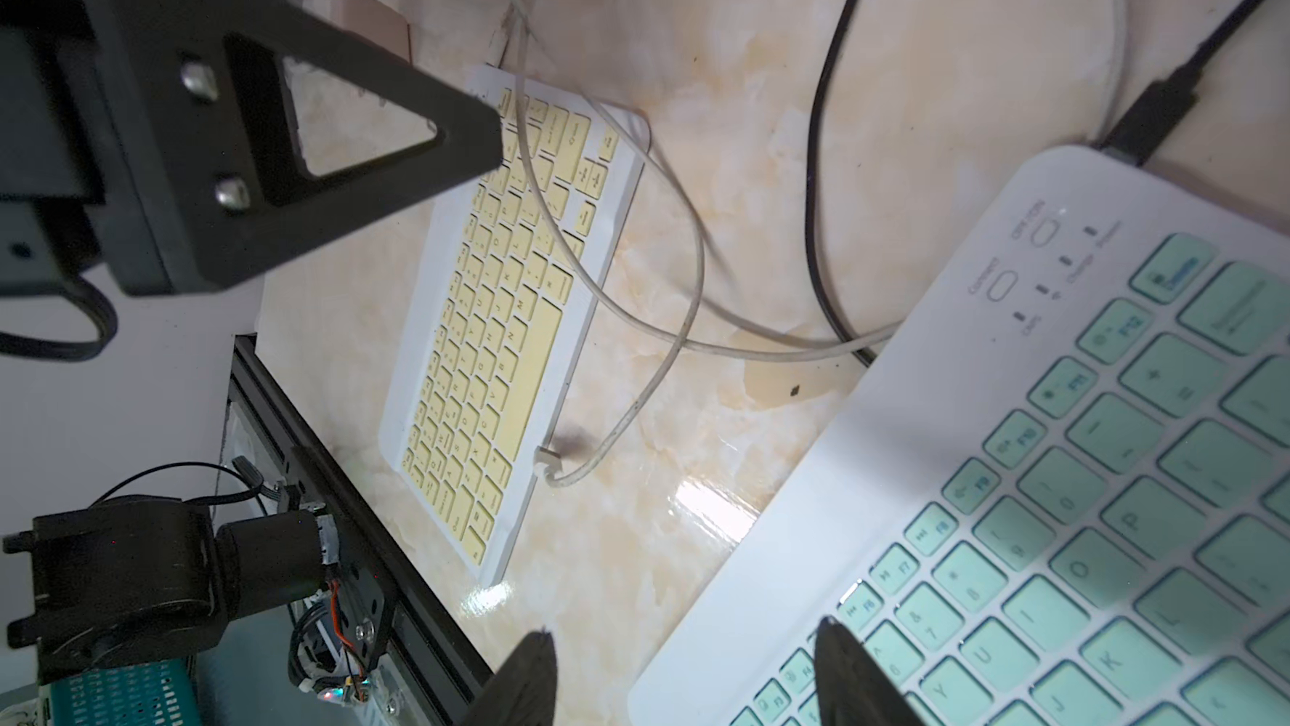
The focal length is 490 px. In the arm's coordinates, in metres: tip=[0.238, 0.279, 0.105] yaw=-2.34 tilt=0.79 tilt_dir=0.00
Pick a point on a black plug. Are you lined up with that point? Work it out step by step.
Black plug: at (1155, 118)
Where the gripper would land if lowered straight down: (829, 556)
Error right in the image ≈ 0.085 m
Error up in the image ≈ 0.112 m
Image right, in the arm's axes = (cos(yaw), sin(yaw)) = (cos(-2.34), sin(-2.34)) = (-0.696, -0.718)
Image up, in the arm's axes = (-sin(yaw), cos(yaw)) = (0.718, -0.696)
Move = error right * image right + error up * image up = 0.085 * (-0.696, -0.718) + 0.112 * (0.718, -0.696) = (0.021, -0.139) m
Goal = tip + move = (0.238, 0.279) + (0.021, -0.139) = (0.259, 0.140) m
Length of the move = sqrt(0.021^2 + (-0.139)^2) = 0.141 m
Lined up (within 0.02 m)? 0.141 >= 0.02, so no
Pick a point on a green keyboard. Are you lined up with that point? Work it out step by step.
Green keyboard: at (1094, 527)
Where the gripper would land if lowered straight down: (829, 556)
Error right in the image ≈ 0.070 m
Error up in the image ≈ 0.017 m
Image right, in the arm's axes = (cos(yaw), sin(yaw)) = (cos(-2.34), sin(-2.34)) = (-0.696, -0.718)
Image up, in the arm's axes = (-sin(yaw), cos(yaw)) = (0.718, -0.696)
Move = error right * image right + error up * image up = 0.070 * (-0.696, -0.718) + 0.017 * (0.718, -0.696) = (-0.037, -0.062) m
Goal = tip + move = (0.238, 0.279) + (-0.037, -0.062) = (0.201, 0.217) m
Length of the move = sqrt((-0.037)^2 + (-0.062)^2) = 0.072 m
Lined up (within 0.02 m)? 0.072 >= 0.02, so no
